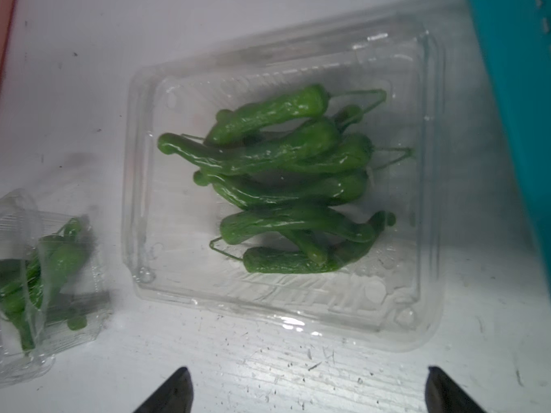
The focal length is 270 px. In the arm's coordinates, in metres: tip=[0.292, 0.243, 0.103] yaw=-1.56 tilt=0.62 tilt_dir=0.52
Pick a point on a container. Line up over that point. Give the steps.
Container: pixel (375, 301)
Where the gripper would land: (354, 317)
Offset right in the picture ≈ 0.013 m
Offset up in the picture ≈ 0.010 m
Picture right, in the arm's axes = (cos(yaw), sin(yaw)) = (cos(-1.56), sin(-1.56)) = (0.011, -1.000)
Picture up, in the arm's axes = (-sin(yaw), cos(yaw)) = (1.000, 0.011)
Move = offset right · picture right + offset up · picture up = 0.013 · (0.011, -1.000) + 0.010 · (1.000, 0.011) = (0.010, -0.013) m
Goal = tip + move = (0.292, 0.243) + (0.010, -0.013) = (0.302, 0.230) m
Length of the move = √(0.010² + (-0.013)²) = 0.016 m
Already lined up (within 0.02 m)? 0.016 < 0.02, so yes
